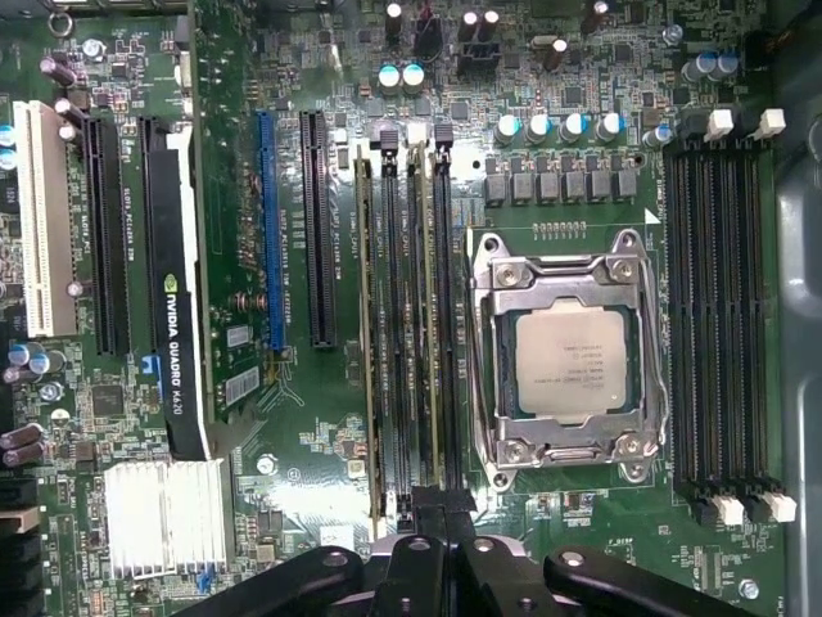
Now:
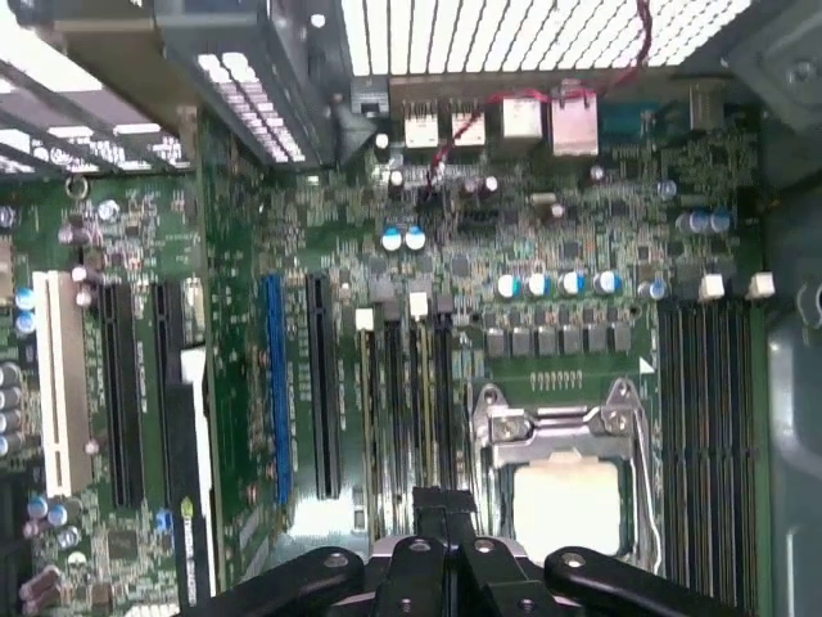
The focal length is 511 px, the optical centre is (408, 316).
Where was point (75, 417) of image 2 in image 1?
[58, 257]
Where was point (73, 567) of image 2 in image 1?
[57, 423]
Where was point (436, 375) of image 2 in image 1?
[434, 220]
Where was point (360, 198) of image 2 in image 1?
[356, 40]
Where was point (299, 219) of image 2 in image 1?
[294, 60]
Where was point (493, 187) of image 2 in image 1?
[494, 19]
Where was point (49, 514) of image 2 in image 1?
[31, 362]
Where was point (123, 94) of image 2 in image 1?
out of view
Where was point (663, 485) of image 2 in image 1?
[670, 339]
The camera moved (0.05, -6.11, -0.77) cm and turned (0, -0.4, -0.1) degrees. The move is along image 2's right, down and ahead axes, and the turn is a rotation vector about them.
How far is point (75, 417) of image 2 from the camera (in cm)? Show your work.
In image 1: (58, 257)
Lens distortion: small
Corrected for the turn = (58, 257) rotated by (0, 0.4, 0.1) degrees = (63, 257)
Shift in y = 257 - 417 = -160 px
Pixels from centre = 257 - 316 = -59 px
Depth = (focal length × move down - pixels from centre × move ahead) / shift = (511 × (-6.11) - (-59) × (-0.77)) / (-160) = (-3122.21 - 45.43) / (-160) = -3167.64 / (-160) = 19.8 cm
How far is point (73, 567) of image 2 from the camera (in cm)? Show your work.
In image 1: (57, 423)
Lens distortion: small
Corrected for the turn = (57, 423) rotated by (0, 0.4, 0.1) degrees = (62, 422)
Shift in y = 422 - 567 = -145 px
Pixels from centre = 422 - 316 = 106 px
Depth = (focal length × move down - pixels from centre × move ahead) / shift = (511 × (-6.11) - 106 × (-0.77)) / (-145) = (-3122.21 - (-81.62)) / (-145) = -3040.59 / (-145) = 21.0 cm
